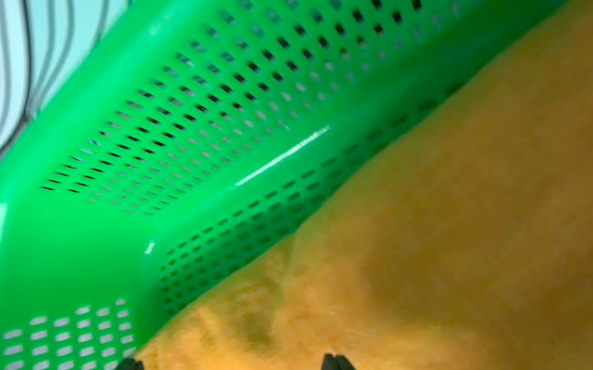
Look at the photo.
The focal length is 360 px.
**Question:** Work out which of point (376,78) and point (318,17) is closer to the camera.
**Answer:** point (318,17)

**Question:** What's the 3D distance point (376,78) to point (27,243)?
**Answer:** 0.188 metres

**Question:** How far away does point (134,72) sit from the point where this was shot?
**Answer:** 0.126 metres

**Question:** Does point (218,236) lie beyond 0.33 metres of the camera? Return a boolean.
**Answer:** false

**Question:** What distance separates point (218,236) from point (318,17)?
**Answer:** 0.118 metres

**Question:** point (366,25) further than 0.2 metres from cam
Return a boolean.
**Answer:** false

